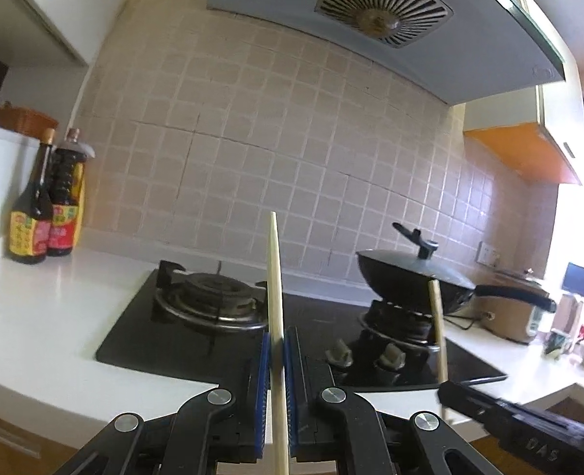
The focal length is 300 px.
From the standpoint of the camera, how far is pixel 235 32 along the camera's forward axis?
71.3 cm

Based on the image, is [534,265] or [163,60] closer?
[163,60]

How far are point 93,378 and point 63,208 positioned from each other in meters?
0.47

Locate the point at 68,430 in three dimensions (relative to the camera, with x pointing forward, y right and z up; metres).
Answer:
(0.161, -0.194, -0.162)

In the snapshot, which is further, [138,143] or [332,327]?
[138,143]

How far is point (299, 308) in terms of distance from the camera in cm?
64.1

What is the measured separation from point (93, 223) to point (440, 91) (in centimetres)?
118.1

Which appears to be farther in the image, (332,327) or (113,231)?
(113,231)

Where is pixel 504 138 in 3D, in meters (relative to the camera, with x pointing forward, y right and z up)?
(0.849, 0.778, 0.381)

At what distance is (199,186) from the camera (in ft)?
2.46

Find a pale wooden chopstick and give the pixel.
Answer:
(278, 331)

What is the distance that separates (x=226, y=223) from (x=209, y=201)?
0.07 m

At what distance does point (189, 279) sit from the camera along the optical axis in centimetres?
50.6

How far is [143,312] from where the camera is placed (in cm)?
39.7

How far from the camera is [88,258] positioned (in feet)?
1.94

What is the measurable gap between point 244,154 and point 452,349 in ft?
2.34

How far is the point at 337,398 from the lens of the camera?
2.89 inches

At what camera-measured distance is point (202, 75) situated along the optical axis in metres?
0.71

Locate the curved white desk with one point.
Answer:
(11, 327)
